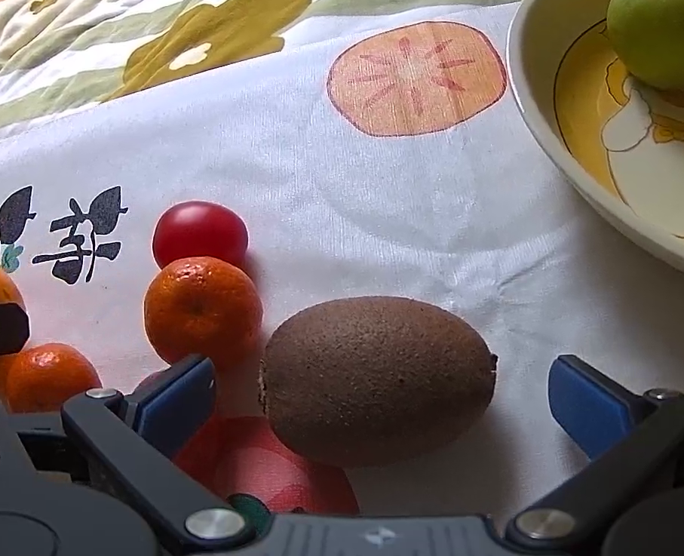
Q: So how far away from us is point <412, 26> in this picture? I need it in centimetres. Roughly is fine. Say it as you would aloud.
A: Twenty-seven centimetres
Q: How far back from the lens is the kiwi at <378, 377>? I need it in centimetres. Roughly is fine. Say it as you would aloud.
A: Fourteen centimetres
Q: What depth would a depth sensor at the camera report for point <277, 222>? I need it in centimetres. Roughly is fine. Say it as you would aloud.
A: Twenty-two centimetres
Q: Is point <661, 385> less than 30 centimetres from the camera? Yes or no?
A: Yes
